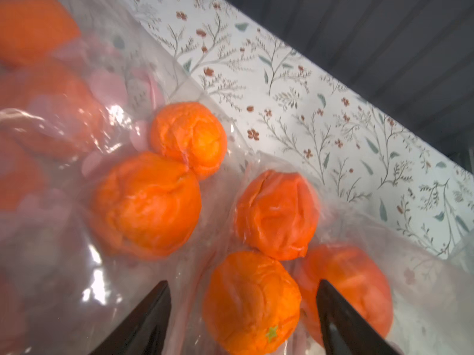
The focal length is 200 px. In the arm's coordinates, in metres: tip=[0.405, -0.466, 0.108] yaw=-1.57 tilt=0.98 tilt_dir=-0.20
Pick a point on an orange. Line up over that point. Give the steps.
Orange: at (251, 304)
Going straight down, the gripper lands at: (223, 289)
Gap right in the picture ≈ 0.016 m
Gap up in the picture ≈ -0.008 m
Picture right, in the arm's axes = (cos(yaw), sin(yaw)) = (cos(-1.57), sin(-1.57)) = (0.001, -1.000)
Picture up, in the arm's axes = (-sin(yaw), cos(yaw)) = (1.000, 0.001)
Move = gap right × picture right + gap up × picture up = 0.016 × (0.001, -1.000) + (-0.008) × (1.000, 0.001) = (-0.008, -0.016) m
New position = tip + move = (0.405, -0.466) + (-0.008, -0.016) = (0.397, -0.482) m
Length of the move = √((-0.008)² + (-0.016)²) = 0.018 m
Already lined up (within 0.02 m)? 0.018 < 0.02, so yes
